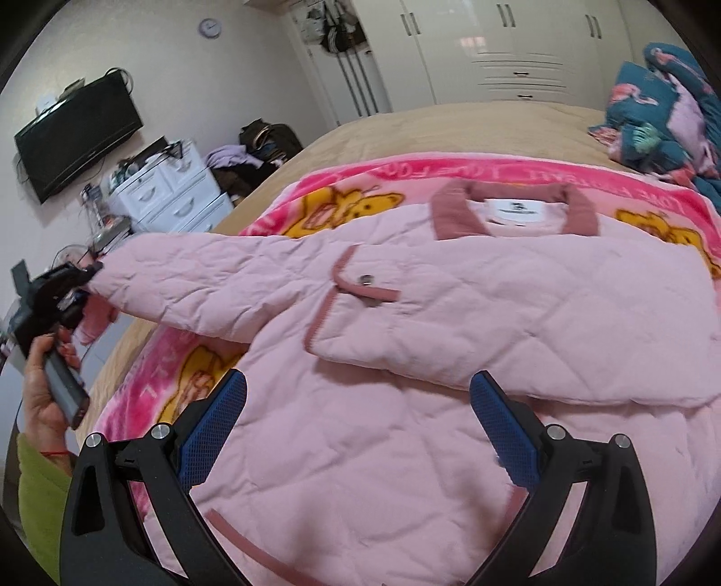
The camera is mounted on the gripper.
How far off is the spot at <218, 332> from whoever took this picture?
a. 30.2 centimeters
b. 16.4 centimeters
a. 30.2 centimeters
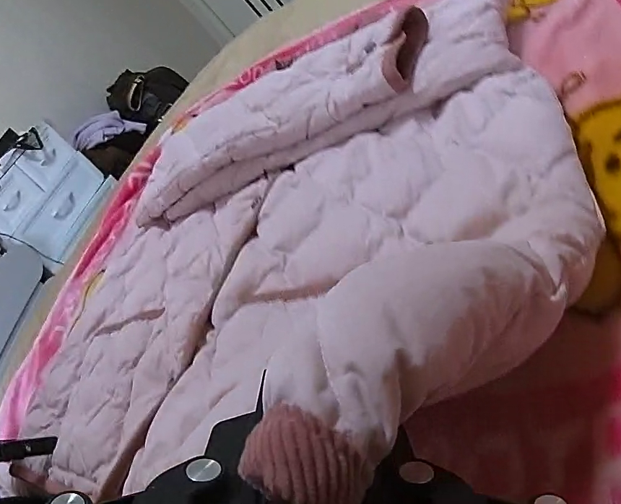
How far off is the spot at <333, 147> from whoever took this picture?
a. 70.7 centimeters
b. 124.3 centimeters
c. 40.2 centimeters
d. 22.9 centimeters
c. 40.2 centimeters
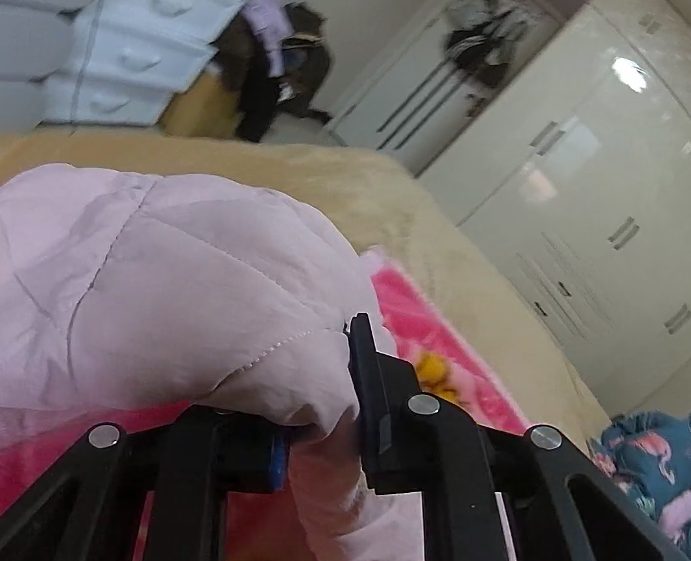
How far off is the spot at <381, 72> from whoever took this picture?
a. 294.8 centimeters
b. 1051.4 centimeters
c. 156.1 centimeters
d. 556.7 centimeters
a. 294.8 centimeters
